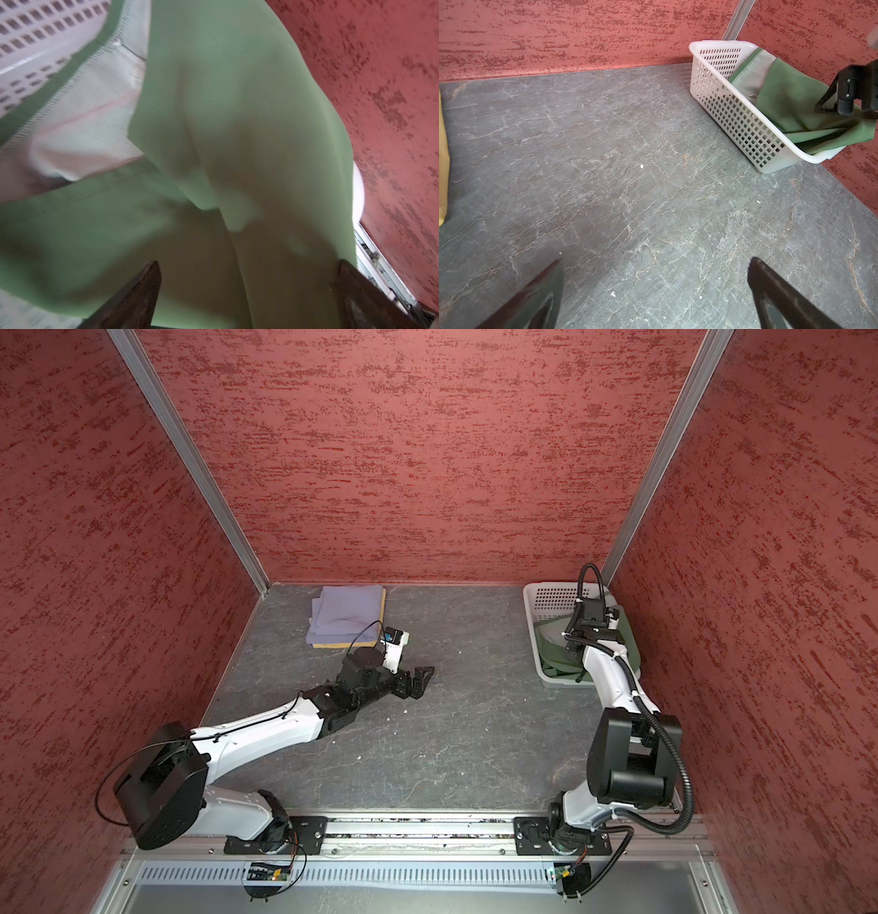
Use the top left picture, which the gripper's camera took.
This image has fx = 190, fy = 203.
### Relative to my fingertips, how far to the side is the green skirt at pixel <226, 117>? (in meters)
left by 0.011 m

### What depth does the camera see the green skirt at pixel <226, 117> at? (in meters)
0.139 m

